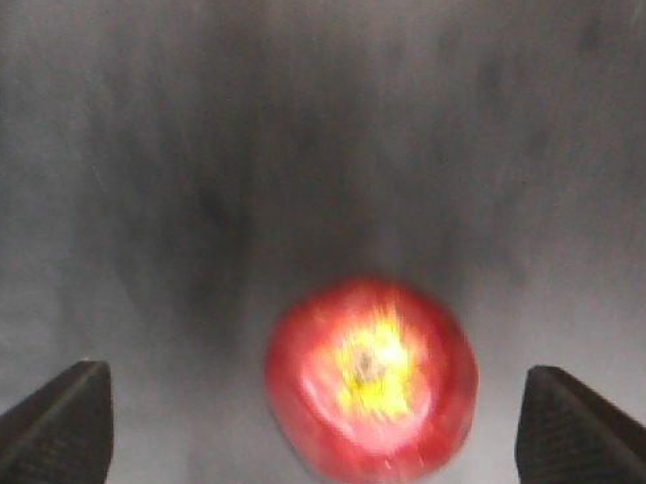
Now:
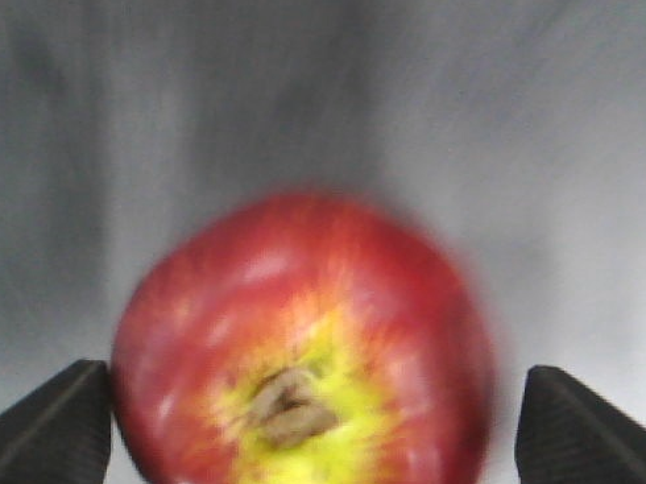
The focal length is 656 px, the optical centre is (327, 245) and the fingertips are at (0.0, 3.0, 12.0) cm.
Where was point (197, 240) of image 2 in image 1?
[317, 295]
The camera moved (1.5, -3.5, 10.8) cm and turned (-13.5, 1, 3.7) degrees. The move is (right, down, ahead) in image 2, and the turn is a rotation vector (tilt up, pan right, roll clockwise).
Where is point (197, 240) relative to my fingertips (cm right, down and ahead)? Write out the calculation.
Same point in image 1: (317, 295)
Lens distortion: small
With the camera's turn undone = (317, 295) rotated by (13.5, -1, -3.7) degrees = (304, 140)
Shift in x = 304 - 197 = 107 px
Pixels from centre = 304 - 327 = -23 px
Depth = (focal length · move right - pixels from centre · move ahead) / shift = (656 · 1.5 - (-23) · 10.8) / 107 = (984 - (-248.4)) / 107 = 1232.4 / 107 = 11.5 cm
Right of the camera = (x - centre x) · depth / focal length = (197 - 327) · 11.5 / 656 = -2.3 cm
Down from the camera = (y - centre y) · depth / focal length = (240 - 245) · 11.5 / 656 = -0.1 cm
From the fingertips = (right, down, depth) - fingertips = (-2.3, -0.1, 11.5) - (0.0, 3.0, 12.0) = (-2.3, -3.1, -0.5) cm
Between the fingers? no
